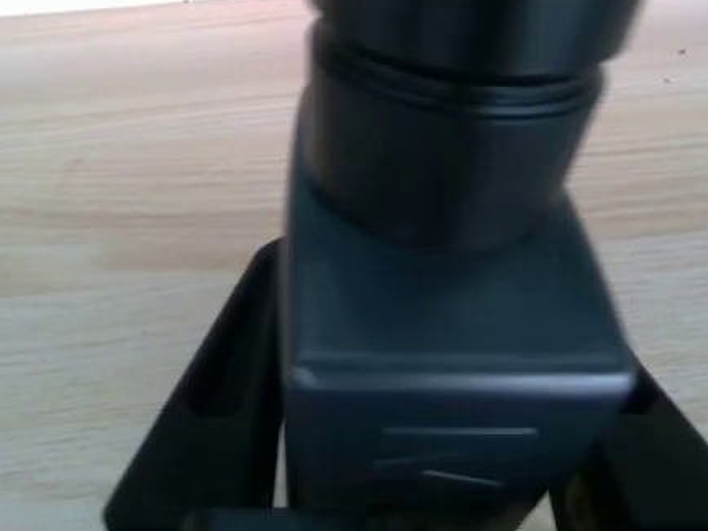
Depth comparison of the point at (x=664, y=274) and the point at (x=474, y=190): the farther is the point at (x=664, y=274).
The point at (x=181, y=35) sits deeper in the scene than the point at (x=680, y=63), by 0.05 m.
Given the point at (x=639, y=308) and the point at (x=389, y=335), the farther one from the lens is the point at (x=639, y=308).
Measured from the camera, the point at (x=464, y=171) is 0.06 m away.
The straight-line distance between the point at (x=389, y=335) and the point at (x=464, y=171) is 0.02 m.
